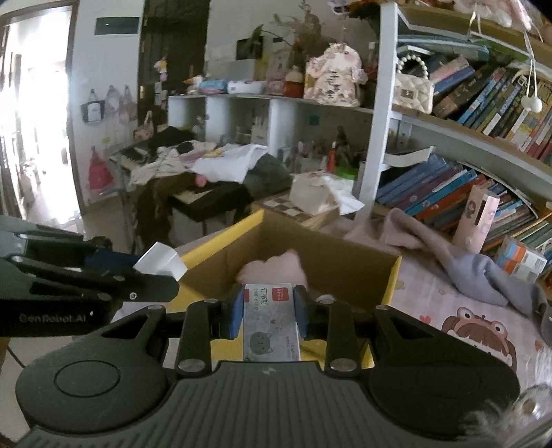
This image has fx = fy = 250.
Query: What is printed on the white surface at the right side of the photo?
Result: a brown bear face
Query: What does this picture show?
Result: A black gripper is in front of an open yellow box in a cluttered room with a desk and shelves full of books and bags.
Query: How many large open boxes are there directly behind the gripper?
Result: one
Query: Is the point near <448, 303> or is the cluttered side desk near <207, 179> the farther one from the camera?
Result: the cluttered side desk
